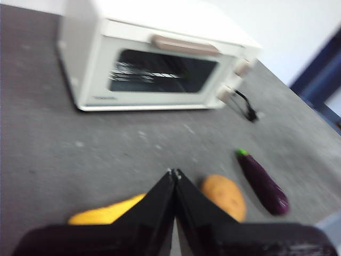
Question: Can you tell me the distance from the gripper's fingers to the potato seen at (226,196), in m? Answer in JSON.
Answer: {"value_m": 0.291}

